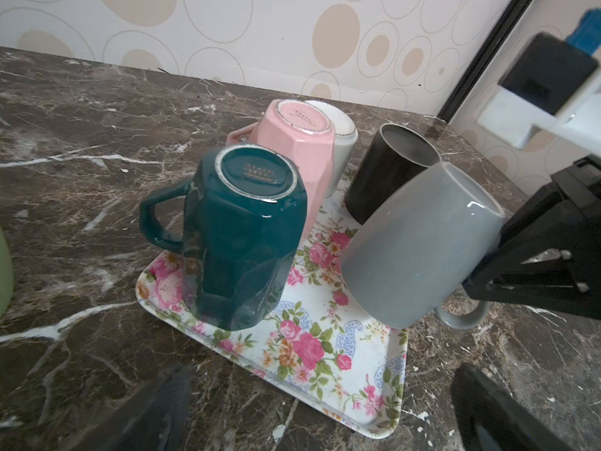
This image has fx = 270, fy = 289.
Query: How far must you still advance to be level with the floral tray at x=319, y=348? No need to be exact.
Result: 0.09 m
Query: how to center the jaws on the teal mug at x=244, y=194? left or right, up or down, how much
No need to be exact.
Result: Left: 0.04 m; up: 0.04 m
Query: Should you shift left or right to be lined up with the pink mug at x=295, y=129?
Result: Left
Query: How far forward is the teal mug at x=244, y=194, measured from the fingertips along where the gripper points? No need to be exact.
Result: 0.07 m
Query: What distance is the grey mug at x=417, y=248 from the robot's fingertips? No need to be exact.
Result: 0.11 m
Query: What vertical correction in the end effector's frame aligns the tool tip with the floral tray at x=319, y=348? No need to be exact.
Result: Down: 0.09 m
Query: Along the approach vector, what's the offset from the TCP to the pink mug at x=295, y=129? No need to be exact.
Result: 0.15 m
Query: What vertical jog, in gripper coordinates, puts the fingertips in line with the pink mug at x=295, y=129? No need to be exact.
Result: Up: 0.06 m
